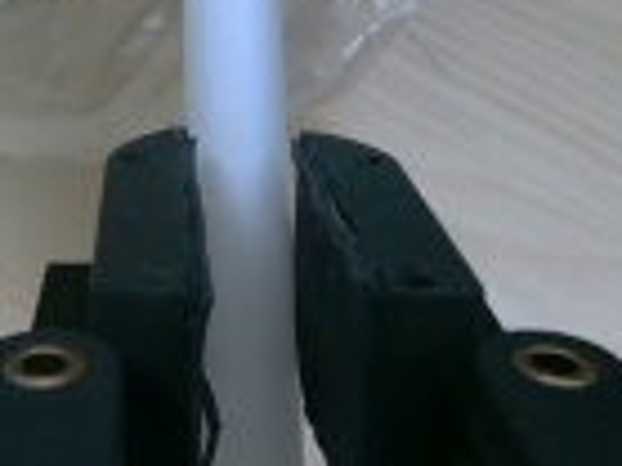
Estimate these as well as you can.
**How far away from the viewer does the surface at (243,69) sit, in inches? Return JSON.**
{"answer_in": 4.4}

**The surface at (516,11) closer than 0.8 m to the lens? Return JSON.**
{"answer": true}

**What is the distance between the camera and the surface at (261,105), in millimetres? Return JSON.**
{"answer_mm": 112}

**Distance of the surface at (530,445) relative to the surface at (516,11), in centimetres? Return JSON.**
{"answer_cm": 28.7}

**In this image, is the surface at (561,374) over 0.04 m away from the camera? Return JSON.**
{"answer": true}

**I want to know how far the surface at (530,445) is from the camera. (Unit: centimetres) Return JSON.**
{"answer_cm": 6.7}

